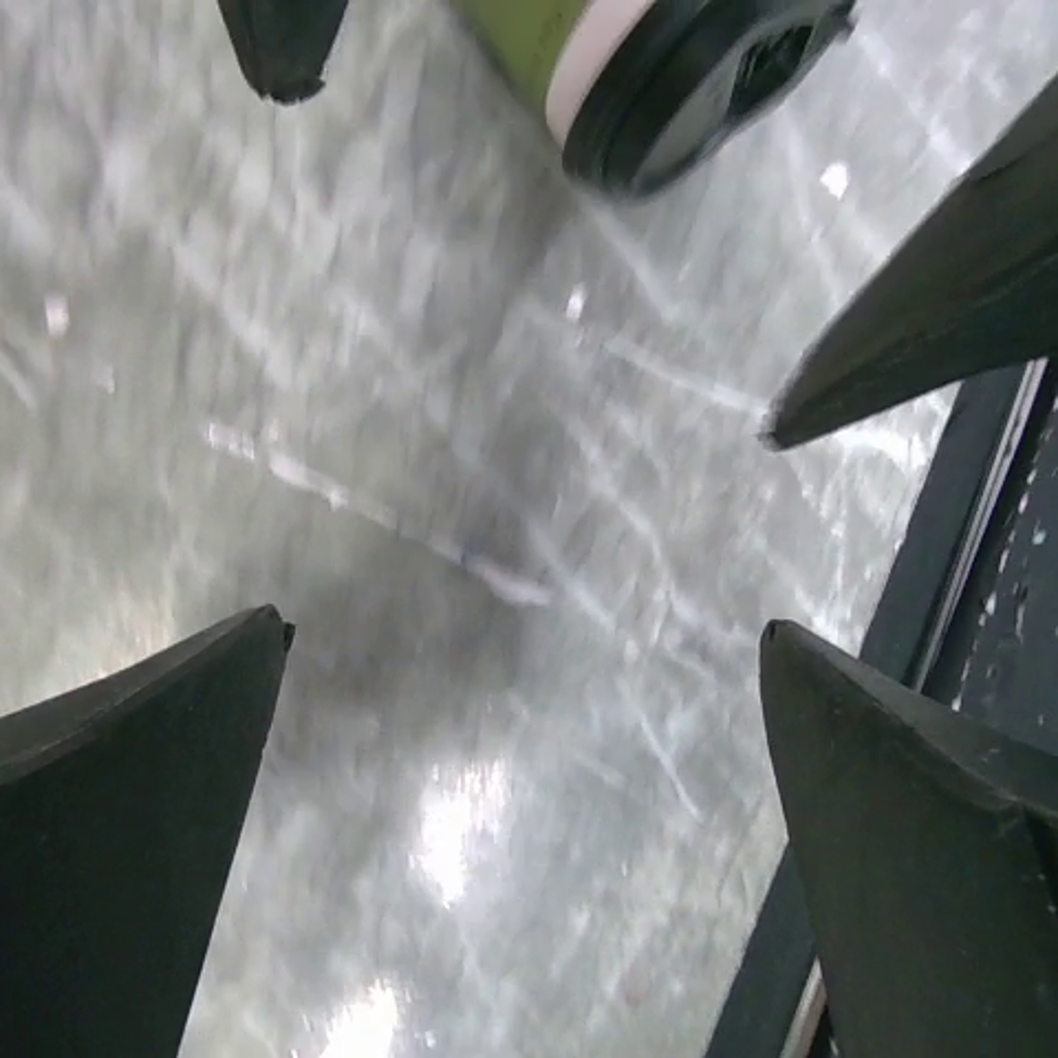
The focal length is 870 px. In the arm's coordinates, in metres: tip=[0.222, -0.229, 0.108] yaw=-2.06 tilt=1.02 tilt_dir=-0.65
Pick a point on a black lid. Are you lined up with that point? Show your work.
Black lid: pixel (699, 67)
Where the gripper would land if lowered straight down: (442, 635)
Gap right in the image ~ 0.045 m
Gap up in the image ~ 0.131 m
Image right, in the arm's axes = (cos(yaw), sin(yaw)) = (cos(-2.06), sin(-2.06)) = (-0.470, -0.883)
Image up, in the arm's axes = (-sin(yaw), cos(yaw)) = (0.883, -0.470)
Move = gap right * image right + gap up * image up = 0.045 * (-0.470, -0.883) + 0.131 * (0.883, -0.470) = (0.095, -0.101) m
Goal = tip + move = (0.222, -0.229) + (0.095, -0.101) = (0.317, -0.330) m
Distance to move = sqrt(0.095**2 + (-0.101)**2) = 0.139 m
Lined up (within 0.02 m)? 0.139 >= 0.02, so no
